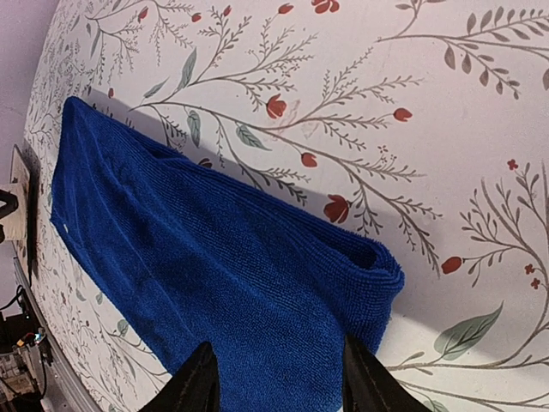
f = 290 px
the whole towel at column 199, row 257 approach depth from the gripper tips:
2.3 inches
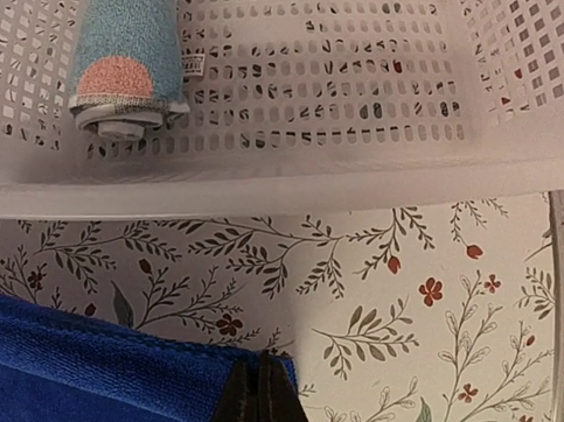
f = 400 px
the towel at column 127, row 74 approach depth from the gripper tips:
5.5 inches
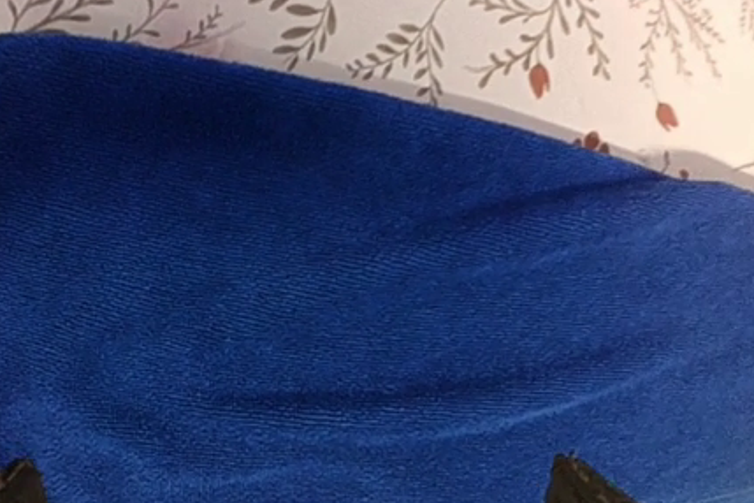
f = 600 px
the blue towel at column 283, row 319 approach depth from the gripper tips:
2.6 inches
